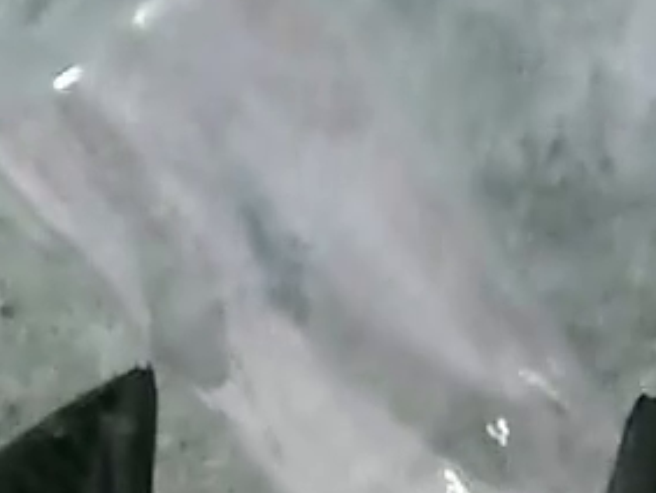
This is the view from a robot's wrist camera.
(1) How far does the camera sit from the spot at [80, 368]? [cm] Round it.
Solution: It's about 16 centimetres away.
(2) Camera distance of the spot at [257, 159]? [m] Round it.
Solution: The spot at [257, 159] sits about 0.14 metres away.
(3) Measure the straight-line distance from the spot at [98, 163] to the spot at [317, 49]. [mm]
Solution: About 35 millimetres.
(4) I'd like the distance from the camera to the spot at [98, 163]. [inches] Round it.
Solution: About 6 inches.
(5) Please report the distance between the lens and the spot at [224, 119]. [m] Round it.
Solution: 0.14 metres, roughly.
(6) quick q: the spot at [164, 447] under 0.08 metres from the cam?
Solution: No
